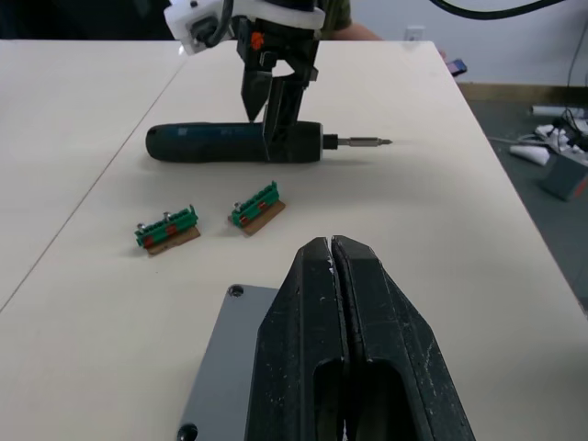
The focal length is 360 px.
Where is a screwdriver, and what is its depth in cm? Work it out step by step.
Position in the image: (190, 141)
Opposite edges: (146, 141), (391, 141)
Span in pixels = 391 - 146 = 245 px
Actual span ≈ 24.6 cm
Depth = focal length · actual span / span in pixels = 360 · 24.6 / 245 = 36.1 cm
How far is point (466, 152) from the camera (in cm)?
37.0
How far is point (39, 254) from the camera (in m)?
0.28
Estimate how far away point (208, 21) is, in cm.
26.6
